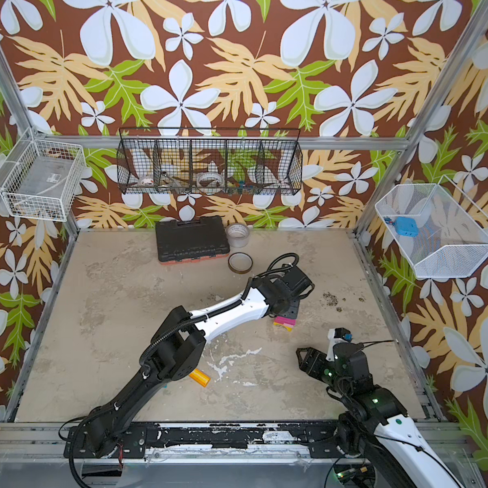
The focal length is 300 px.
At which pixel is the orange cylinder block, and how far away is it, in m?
(202, 379), 0.846 m
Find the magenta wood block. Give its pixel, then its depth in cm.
(290, 322), 91.4 cm
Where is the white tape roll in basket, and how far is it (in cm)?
(203, 179), 99.4 cm
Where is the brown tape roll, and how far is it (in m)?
(239, 263), 1.111 m
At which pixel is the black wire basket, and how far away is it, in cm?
(206, 160), 98.7 cm
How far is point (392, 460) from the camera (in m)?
0.587
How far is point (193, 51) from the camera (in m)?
0.764
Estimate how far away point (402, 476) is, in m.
0.564
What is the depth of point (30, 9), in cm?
70.1
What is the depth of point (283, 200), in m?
1.160
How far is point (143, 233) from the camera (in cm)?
123.1
